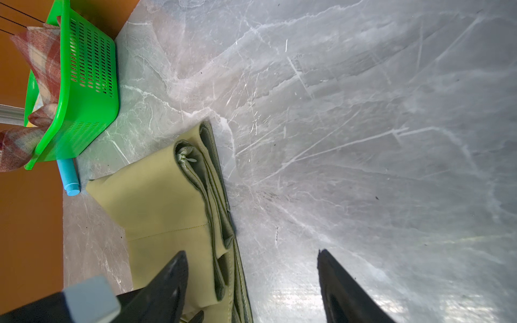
the cloth near (164, 196) separation from fingertips (m): 0.16
the green basket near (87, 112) target offset from fingertips (m): 0.31 to the left, 0.00 up and 0.29 forward
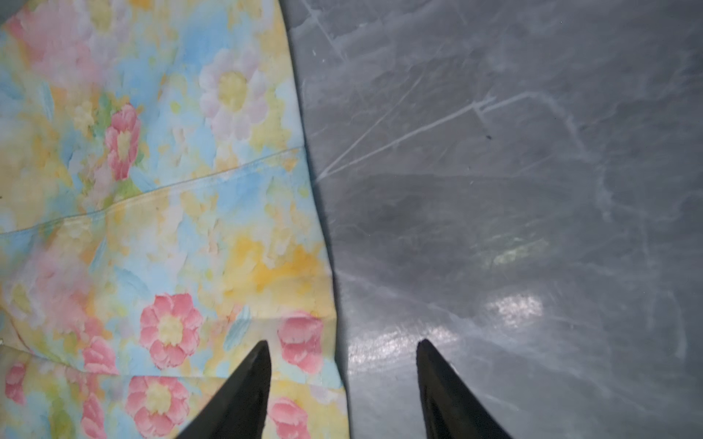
the floral skirt separation from fingertips (m): 0.14
